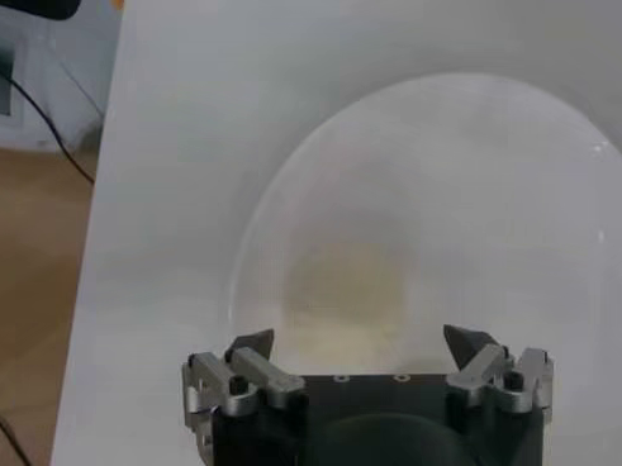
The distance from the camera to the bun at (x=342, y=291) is 28.0 cm.
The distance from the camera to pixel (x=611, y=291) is 29.4 cm.
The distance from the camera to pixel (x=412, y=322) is 28.9 cm.
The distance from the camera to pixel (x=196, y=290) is 27.5 cm.
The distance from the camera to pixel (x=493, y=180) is 28.4 cm.
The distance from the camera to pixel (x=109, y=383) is 27.2 cm.
